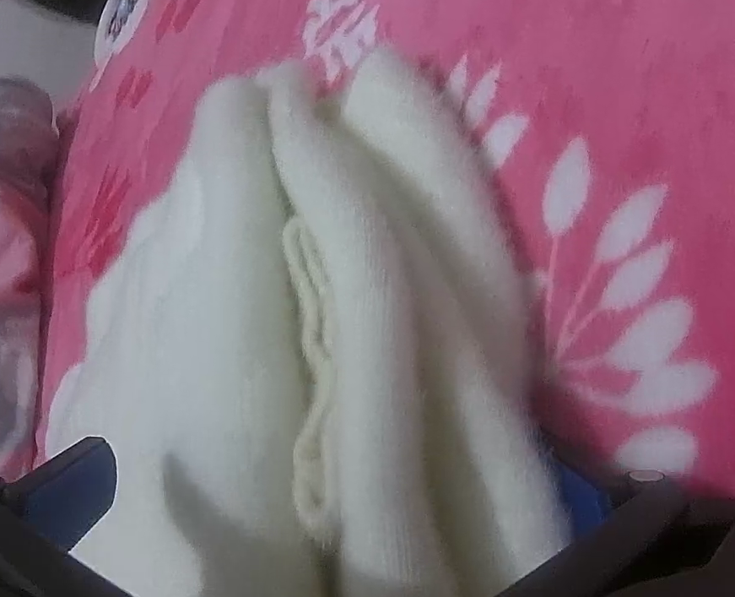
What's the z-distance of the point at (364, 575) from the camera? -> Approx. 9.4 cm
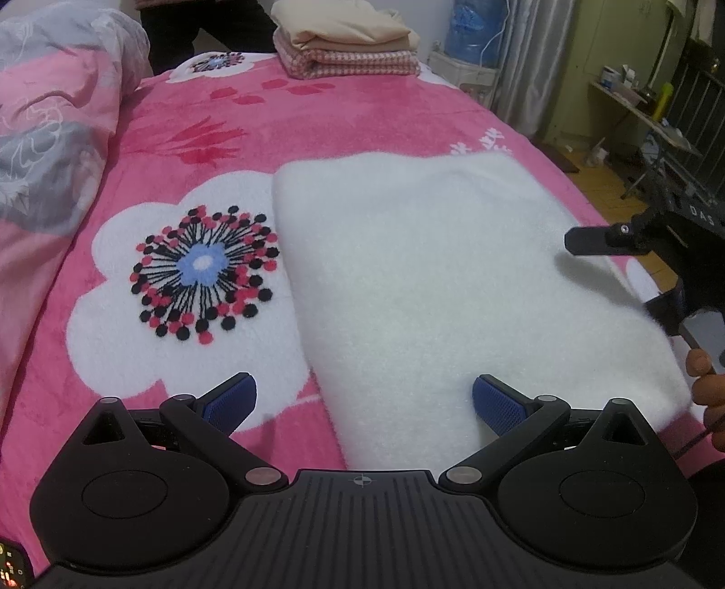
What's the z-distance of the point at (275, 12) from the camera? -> Approx. 45.8 cm
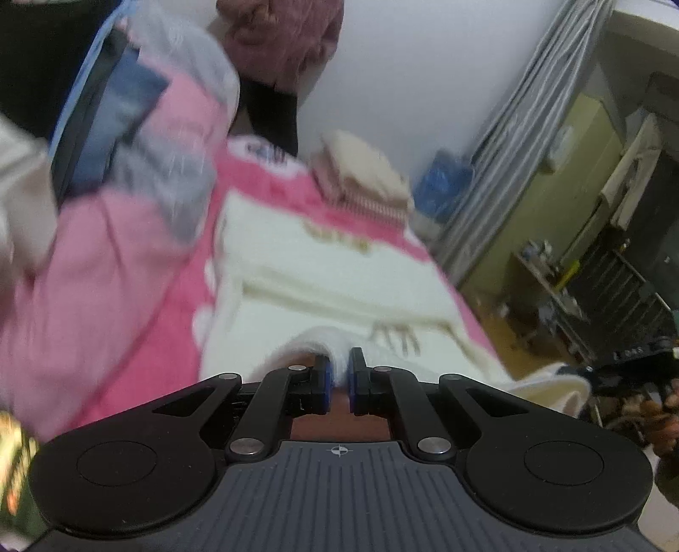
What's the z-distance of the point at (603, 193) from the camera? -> Approx. 160.8 cm
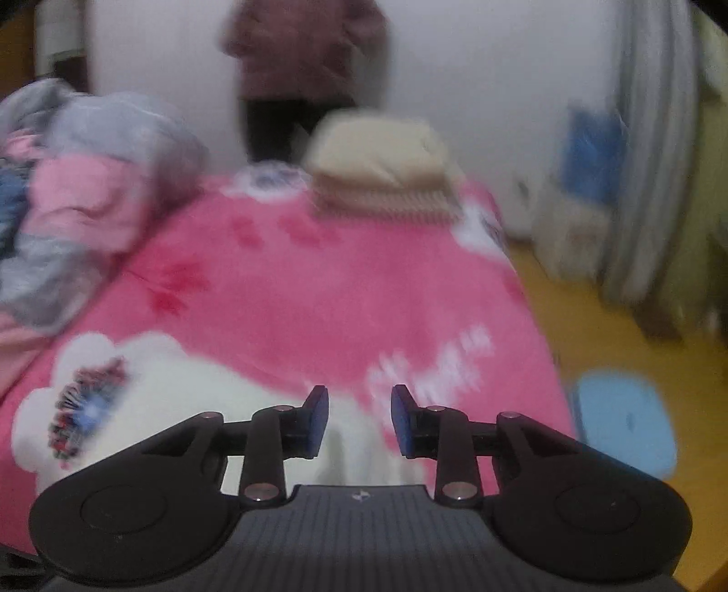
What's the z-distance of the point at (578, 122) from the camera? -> Approx. 98.8 cm
